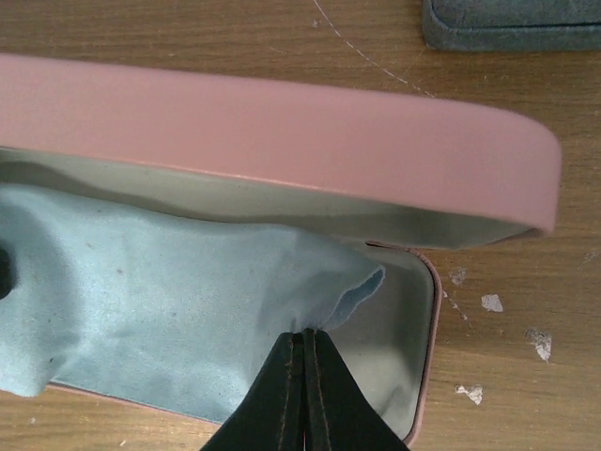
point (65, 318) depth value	108 millimeters
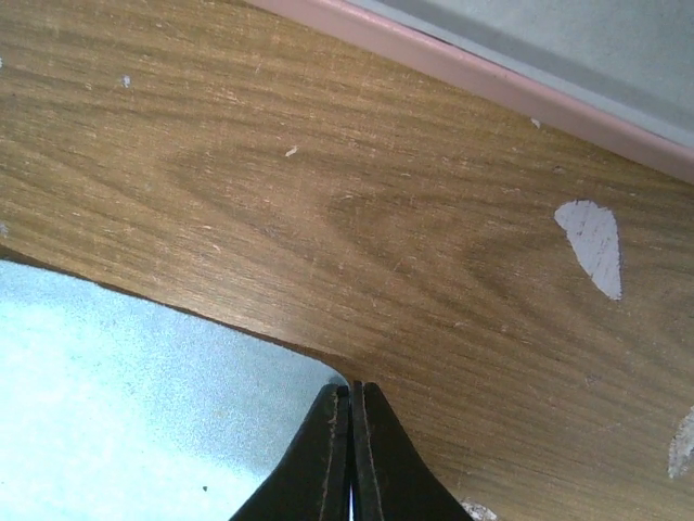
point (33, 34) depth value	91 millimeters
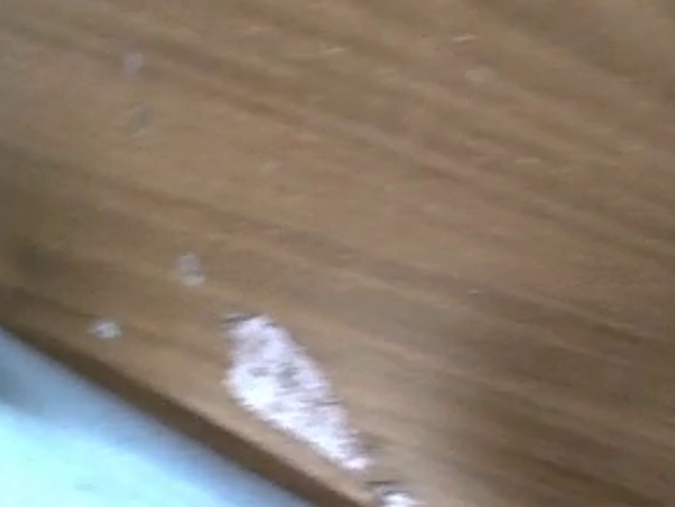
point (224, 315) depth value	139 millimeters
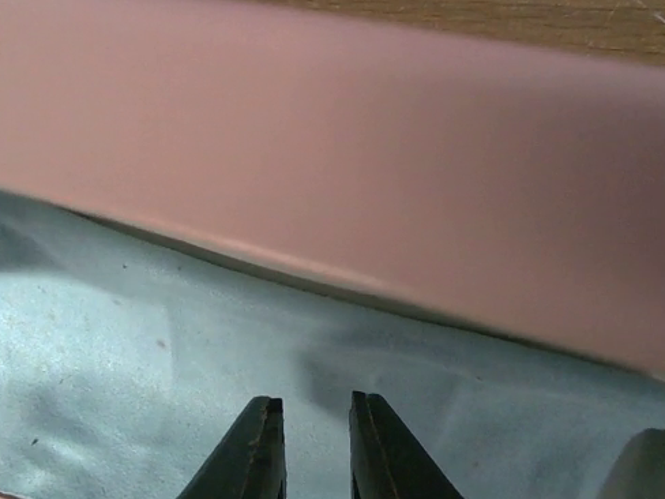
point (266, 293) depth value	108 millimeters
